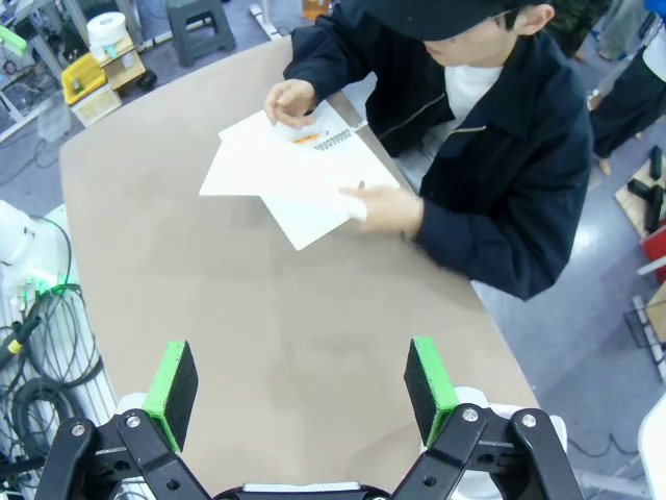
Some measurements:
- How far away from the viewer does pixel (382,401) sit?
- Roughly 52.3 cm.
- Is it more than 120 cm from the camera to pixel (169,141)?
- No.
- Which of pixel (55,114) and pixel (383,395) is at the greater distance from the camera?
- Pixel (55,114).
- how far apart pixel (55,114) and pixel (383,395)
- Roughly 233.0 cm.
